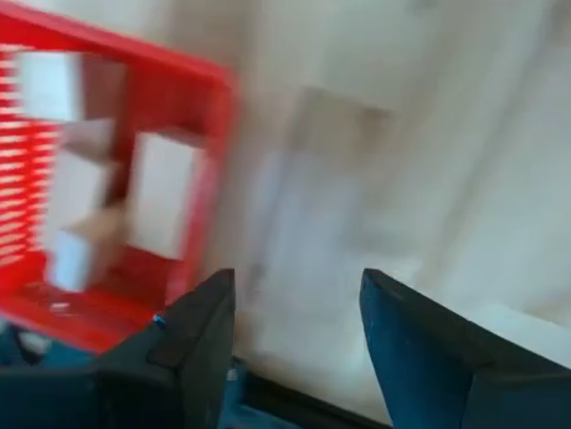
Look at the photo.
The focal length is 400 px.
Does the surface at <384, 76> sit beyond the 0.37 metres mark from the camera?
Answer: no
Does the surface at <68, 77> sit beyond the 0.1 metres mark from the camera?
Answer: yes
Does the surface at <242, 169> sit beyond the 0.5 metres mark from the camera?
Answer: no
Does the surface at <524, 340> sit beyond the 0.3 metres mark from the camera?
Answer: no
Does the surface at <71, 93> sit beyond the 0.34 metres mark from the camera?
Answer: no
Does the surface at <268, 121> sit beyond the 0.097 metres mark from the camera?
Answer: yes
